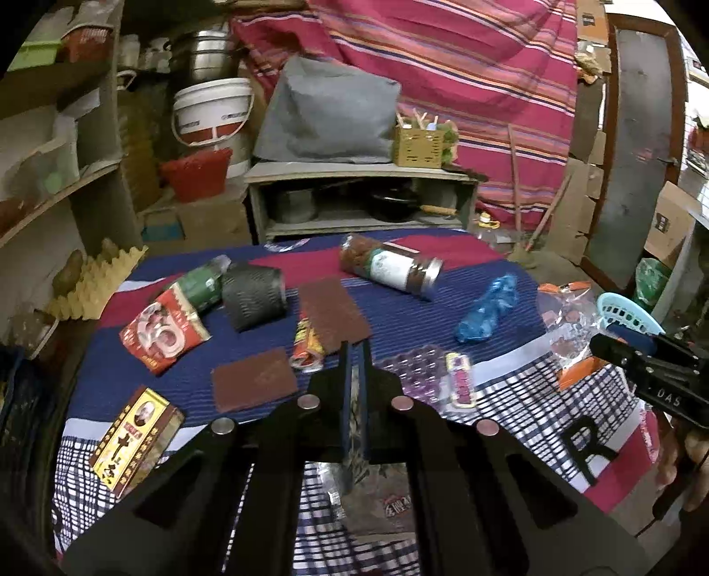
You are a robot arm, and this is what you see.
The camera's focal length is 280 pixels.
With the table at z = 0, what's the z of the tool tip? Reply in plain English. The tool tip's height over the table is 13.0 cm.
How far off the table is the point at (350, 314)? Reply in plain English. The point at (350, 314) is 4.2 cm above the table.
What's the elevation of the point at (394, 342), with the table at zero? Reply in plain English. Measured up from the table, the point at (394, 342) is at 0.0 cm.
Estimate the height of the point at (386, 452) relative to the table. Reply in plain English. Relative to the table, the height of the point at (386, 452) is 15.8 cm.
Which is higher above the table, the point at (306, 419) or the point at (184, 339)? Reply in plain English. The one that's higher is the point at (306, 419).
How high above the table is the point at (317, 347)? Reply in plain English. The point at (317, 347) is 2.0 cm above the table.
